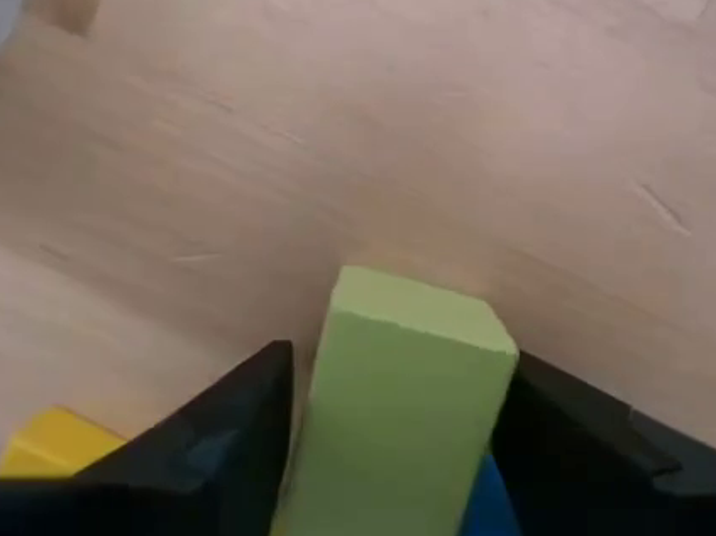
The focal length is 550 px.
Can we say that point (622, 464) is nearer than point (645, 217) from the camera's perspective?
Yes

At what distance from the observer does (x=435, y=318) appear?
88 millimetres

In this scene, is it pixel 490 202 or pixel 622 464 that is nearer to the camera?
pixel 622 464

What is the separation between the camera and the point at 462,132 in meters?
0.103

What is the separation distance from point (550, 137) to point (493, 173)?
1.2 cm

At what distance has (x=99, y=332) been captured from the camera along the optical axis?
0.117 m

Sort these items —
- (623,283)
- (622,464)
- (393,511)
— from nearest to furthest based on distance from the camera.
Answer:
(622,464) < (393,511) < (623,283)

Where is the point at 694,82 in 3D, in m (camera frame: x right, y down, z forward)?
(0.060, -0.033, 0.099)

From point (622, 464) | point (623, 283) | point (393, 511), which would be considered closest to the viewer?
point (622, 464)

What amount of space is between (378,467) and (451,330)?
0.025m

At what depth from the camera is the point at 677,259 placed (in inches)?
4.17

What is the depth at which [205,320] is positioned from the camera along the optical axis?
11.4 cm

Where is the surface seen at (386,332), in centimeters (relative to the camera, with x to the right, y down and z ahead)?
(0.4, 0.9, 8.1)

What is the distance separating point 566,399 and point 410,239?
41 millimetres

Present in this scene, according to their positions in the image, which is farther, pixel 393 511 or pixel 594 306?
pixel 594 306

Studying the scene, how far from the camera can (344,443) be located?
0.279 feet

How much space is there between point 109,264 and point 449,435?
0.252ft

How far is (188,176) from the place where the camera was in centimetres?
10.8

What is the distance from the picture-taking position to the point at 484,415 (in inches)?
3.28

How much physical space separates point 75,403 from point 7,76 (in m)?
0.070

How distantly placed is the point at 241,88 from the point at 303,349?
0.175 feet

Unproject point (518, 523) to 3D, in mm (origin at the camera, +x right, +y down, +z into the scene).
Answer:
(27, 43, 92)

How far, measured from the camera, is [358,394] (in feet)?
0.273
